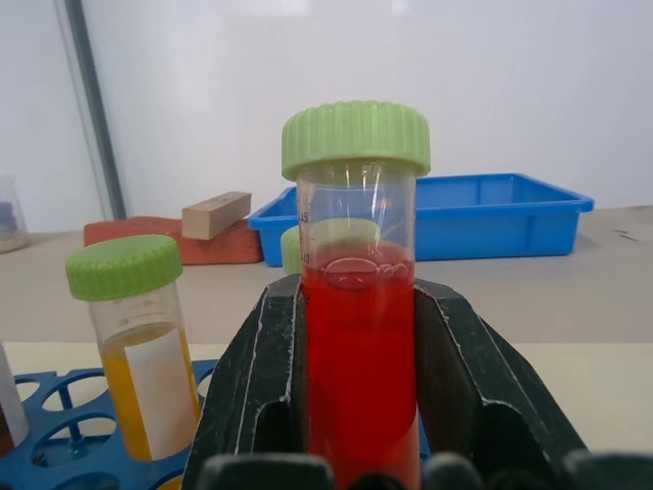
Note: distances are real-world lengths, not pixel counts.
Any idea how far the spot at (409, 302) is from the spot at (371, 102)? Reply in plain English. As the crow flies, the spot at (409, 302) to the spot at (371, 102) is 40 mm.
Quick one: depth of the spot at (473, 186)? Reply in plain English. The camera sees the spot at (473, 186) at a depth of 616 mm.
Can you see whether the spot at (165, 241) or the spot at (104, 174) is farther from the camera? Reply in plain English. Of the spot at (165, 241) and the spot at (104, 174), the one with the larger depth is the spot at (104, 174).
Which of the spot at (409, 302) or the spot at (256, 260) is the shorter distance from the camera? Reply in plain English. Of the spot at (409, 302) and the spot at (256, 260), nearest the camera position is the spot at (409, 302).
